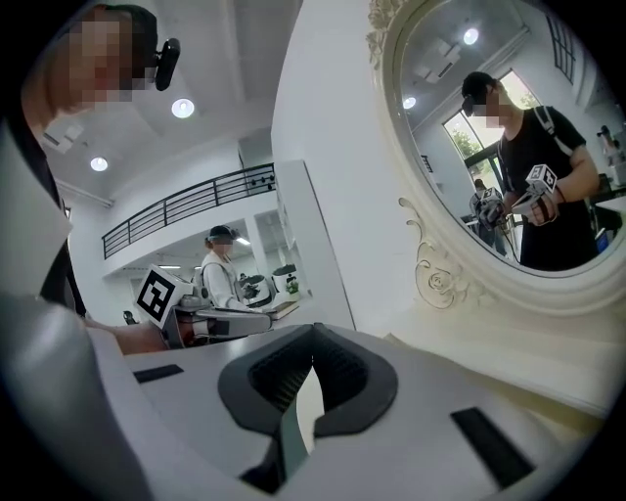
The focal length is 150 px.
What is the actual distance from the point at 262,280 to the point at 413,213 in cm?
235.6

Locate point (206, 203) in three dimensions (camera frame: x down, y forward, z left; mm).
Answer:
(-1133, 2942, 2493)

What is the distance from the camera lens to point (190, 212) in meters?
2.869

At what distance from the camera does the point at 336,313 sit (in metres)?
1.065

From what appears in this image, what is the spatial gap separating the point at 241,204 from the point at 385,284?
3.311 metres

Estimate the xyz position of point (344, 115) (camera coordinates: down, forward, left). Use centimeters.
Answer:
(-53.2, 45.3, -12.5)

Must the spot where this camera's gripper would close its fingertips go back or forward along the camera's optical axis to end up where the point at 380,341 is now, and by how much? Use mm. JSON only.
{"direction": "back", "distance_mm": 29}

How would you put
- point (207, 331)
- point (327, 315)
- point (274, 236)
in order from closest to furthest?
1. point (207, 331)
2. point (327, 315)
3. point (274, 236)

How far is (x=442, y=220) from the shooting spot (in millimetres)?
241

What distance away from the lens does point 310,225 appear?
1.079 m

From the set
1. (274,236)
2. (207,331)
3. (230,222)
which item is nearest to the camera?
(207,331)

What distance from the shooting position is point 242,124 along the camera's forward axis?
3.006m

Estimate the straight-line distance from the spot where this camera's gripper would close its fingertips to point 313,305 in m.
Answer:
1.003

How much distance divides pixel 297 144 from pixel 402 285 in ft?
4.392

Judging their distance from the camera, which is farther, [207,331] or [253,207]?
[253,207]

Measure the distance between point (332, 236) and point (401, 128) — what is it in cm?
80.9

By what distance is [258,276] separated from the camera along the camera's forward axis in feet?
7.949

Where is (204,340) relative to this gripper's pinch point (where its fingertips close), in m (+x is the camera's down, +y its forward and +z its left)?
(0.074, 0.058, 0.148)

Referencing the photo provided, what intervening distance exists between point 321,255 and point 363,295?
0.413 meters

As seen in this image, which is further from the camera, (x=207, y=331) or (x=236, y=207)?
(x=236, y=207)

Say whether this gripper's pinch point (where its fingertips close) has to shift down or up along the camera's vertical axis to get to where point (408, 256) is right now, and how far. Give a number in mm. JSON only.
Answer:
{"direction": "up", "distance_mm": 35}

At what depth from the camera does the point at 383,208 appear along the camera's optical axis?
467mm

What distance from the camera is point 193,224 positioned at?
110.11 inches

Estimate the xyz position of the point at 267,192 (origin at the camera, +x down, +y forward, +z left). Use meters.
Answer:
(-1.343, 3.150, 1.036)

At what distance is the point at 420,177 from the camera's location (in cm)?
26.6

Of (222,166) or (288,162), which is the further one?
(222,166)

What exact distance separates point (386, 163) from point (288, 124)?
4.609 ft
